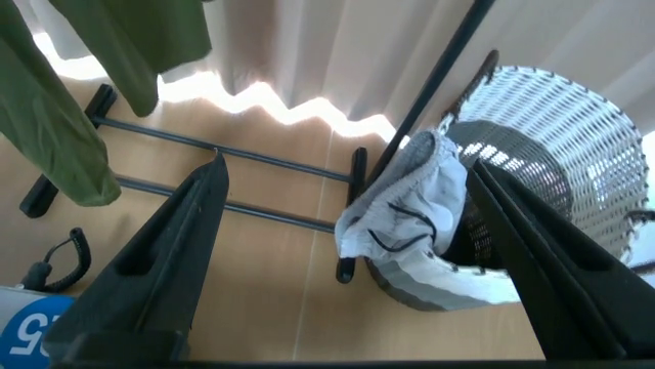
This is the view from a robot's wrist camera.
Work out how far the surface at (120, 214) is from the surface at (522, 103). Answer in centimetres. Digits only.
92
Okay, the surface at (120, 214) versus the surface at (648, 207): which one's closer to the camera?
surface at (648, 207)
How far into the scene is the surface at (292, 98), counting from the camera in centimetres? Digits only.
95
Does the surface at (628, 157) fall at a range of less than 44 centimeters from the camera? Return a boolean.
false
